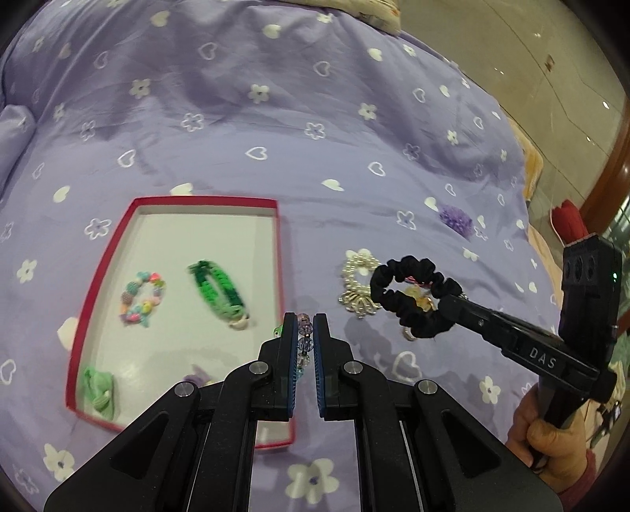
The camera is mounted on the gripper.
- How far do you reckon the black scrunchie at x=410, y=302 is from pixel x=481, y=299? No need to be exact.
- My estimate is 10 in.
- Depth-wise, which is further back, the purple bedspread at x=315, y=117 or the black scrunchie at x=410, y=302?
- My answer is the purple bedspread.
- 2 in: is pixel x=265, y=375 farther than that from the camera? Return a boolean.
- True
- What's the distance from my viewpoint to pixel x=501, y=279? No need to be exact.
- I'd say 14 in.
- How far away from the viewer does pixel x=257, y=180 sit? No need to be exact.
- 14 in, roughly.
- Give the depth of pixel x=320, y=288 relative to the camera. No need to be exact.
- It's about 11 in away.
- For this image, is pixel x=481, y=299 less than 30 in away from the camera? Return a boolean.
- True
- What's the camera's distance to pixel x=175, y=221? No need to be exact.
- The camera is 12 in from pixel x=175, y=221.
